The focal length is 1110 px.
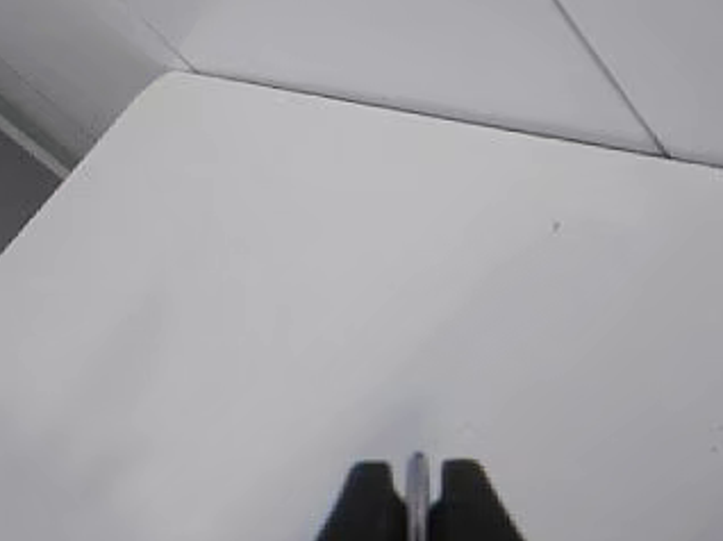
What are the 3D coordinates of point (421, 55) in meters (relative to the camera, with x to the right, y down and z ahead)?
(0.024, -0.085, 0.442)

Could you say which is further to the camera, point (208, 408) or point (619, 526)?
point (208, 408)

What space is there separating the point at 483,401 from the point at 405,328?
0.061 m

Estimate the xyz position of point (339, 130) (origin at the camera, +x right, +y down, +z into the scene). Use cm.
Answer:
(-1.0, -6.7, 54.1)

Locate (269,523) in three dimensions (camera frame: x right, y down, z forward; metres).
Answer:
(-0.034, 0.093, 0.407)

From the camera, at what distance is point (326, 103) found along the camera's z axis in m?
0.564

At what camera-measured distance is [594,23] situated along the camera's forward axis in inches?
13.23

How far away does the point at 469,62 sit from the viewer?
0.419m

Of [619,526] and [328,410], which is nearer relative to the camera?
[619,526]

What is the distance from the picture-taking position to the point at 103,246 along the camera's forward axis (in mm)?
652

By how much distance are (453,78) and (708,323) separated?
0.163 m

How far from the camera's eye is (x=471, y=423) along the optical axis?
0.366 meters

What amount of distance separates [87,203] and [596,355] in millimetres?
437

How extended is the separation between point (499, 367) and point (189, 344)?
19.4 centimetres

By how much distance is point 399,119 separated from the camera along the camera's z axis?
50.9cm

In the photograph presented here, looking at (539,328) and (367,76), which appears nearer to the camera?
(539,328)

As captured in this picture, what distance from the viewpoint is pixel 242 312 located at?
506 millimetres

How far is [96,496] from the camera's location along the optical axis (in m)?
0.499

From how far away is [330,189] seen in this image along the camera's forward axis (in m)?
0.516

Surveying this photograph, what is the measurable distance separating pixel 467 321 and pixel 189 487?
14.0cm

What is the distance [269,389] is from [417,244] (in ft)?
0.279
